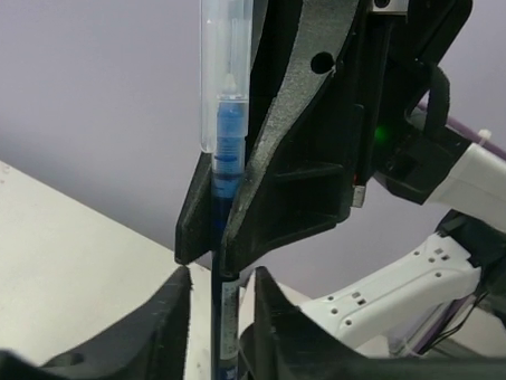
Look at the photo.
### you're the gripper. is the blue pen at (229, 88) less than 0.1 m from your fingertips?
Yes

